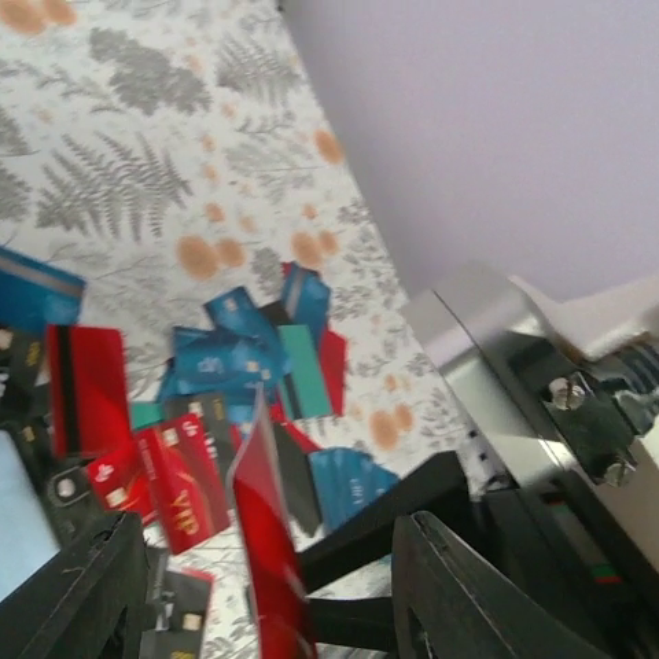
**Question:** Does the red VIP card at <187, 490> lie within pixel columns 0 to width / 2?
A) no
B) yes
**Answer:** B

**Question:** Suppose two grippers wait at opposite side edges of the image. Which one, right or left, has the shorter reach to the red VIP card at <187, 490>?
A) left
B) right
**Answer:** A

